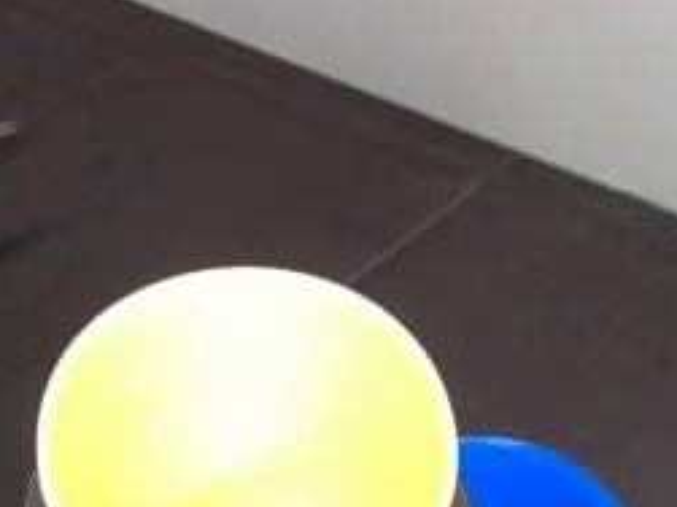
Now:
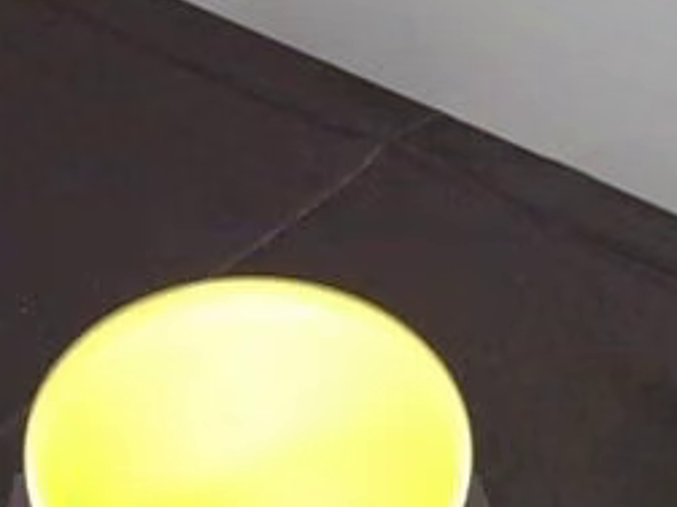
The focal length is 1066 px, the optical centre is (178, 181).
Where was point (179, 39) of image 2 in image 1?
[284, 90]
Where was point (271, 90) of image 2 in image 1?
[373, 134]
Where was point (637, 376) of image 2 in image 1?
out of view
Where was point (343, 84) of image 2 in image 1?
[435, 130]
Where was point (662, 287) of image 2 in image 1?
out of view
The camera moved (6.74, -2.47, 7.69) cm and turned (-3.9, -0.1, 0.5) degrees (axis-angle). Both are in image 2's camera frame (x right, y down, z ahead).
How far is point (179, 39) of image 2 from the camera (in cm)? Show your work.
Match in image 1: (284, 90)
Lens distortion: small
Corrected for the turn = (284, 90) rotated by (3.9, 0.1, -0.5) degrees = (286, 15)
Shift in x = 286 − 179 = 107 px
Pixels from centre = 286 − 178 = 108 px
Depth = (focal length × move right − pixels from centre × move ahead) ÷ shift = (1066 × 6.74 − 108 × 7.69) ÷ 107 = (7184.84 − 830.52) ÷ 107 = 6354.32 ÷ 107 = 59.4 cm
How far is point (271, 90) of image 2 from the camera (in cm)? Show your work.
Match in image 1: (373, 134)
Lens distortion: small
Corrected for the turn = (373, 134) rotated by (3.9, 0.1, -0.5) degrees = (375, 59)
Shift in x = 375 − 271 = 104 px
Pixels from centre = 375 − 178 = 197 px
Depth = (focal length × move right − pixels from centre × move ahead) ÷ shift = (1066 × 6.74 − 197 × 7.69) ÷ 104 = (7184.84 − 1514.93) ÷ 104 = 5669.91 ÷ 104 = 54.5 cm
